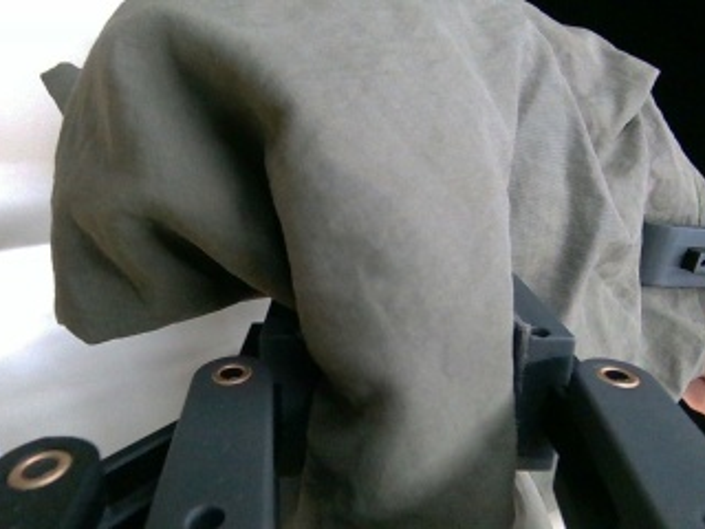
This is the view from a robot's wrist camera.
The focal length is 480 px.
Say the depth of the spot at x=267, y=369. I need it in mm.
around 73 mm
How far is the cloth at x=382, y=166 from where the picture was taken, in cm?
around 6.5 cm
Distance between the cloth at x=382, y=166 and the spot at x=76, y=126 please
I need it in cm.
around 5.0 cm
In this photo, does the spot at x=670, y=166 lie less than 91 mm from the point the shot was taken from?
no
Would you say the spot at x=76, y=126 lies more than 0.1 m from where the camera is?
no
